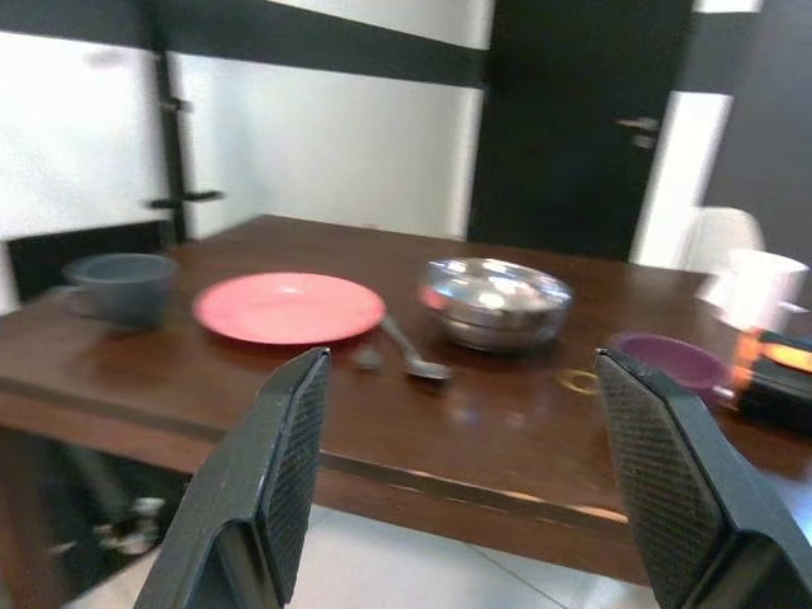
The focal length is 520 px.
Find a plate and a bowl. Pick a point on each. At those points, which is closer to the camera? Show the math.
Plate: at (269, 307), depth ≈ 63.9 cm
Bowl: at (491, 305), depth ≈ 55.6 cm
Comparison: 55.6 < 63.9
Closer: bowl
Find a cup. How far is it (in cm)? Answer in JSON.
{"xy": [754, 292], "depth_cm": 70.1}
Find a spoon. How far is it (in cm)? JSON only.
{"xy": [421, 368], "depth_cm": 51.6}
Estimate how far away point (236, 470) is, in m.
0.071
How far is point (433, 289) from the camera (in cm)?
57.4
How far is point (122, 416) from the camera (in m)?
0.442
